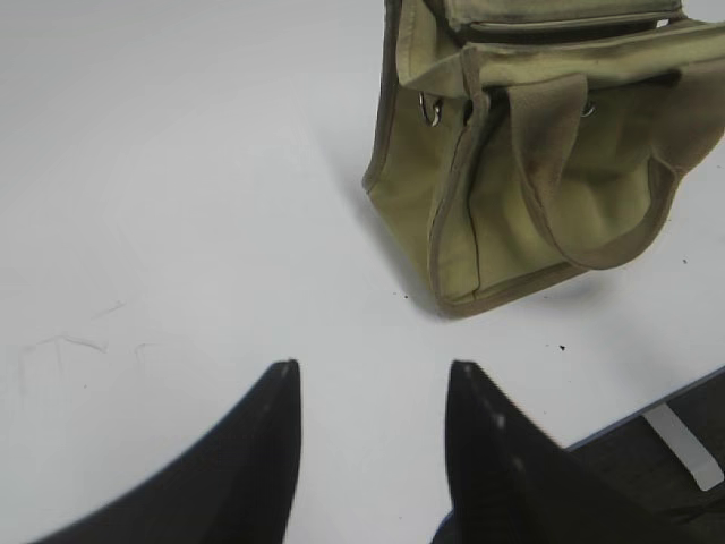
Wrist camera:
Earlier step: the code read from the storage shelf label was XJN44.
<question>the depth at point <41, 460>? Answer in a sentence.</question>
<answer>The depth of point <41, 460> is 28.1 cm.</answer>
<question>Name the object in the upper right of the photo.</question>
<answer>It is an olive-green fabric bag with brown trim and a strap handle.</answer>
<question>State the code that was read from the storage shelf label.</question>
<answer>The code read from the storage shelf label was XJN44.</answer>
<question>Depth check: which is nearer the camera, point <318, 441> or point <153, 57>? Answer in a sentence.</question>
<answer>The nearer to the camera, of point <318, 441> and point <153, 57>, is point <318, 441>.</answer>
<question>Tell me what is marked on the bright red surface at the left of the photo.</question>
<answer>The surface is white rather than red, and it has a few faint scuff marks on the left.</answer>
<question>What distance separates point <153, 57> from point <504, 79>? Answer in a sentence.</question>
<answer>The estimated distance from point <504, 79> to point <153, 57> is 40.8 cm.</answer>
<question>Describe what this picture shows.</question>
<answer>An olive-green cloth bag with brown straps sits on a white surface, with two dark gripper fingers at the bottom edge and a dark area in the lower right corner.</answer>
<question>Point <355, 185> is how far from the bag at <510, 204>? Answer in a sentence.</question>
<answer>The estimated distance from point <355, 185> to the bag at <510, 204> is 13.6 cm.</answer>
